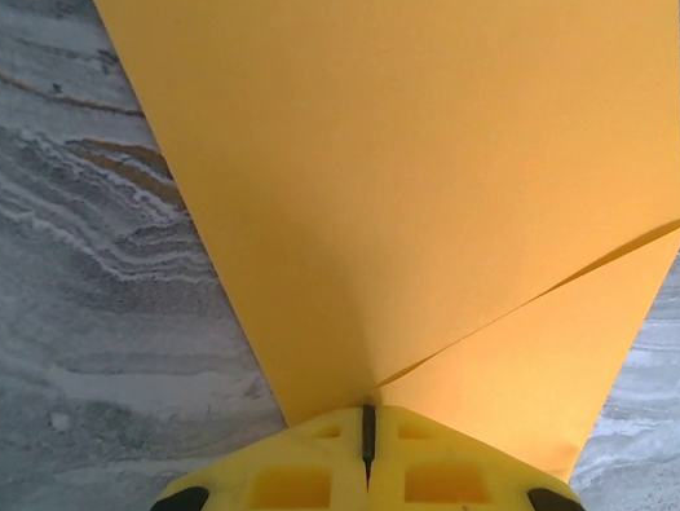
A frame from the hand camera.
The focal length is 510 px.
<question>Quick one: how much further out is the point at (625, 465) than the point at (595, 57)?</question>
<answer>4.2 cm</answer>
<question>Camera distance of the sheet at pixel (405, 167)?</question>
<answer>8.0 cm</answer>
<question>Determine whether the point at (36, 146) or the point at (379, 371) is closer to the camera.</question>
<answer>The point at (36, 146)</answer>
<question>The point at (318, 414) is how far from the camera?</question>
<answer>8.9 cm</answer>
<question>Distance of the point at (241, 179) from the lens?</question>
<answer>7.2 cm</answer>
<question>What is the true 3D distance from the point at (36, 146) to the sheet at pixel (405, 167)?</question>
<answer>5.1 cm</answer>
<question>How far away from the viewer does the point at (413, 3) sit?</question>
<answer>7.3 cm</answer>
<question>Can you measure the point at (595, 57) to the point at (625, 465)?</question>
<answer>10.3 cm</answer>
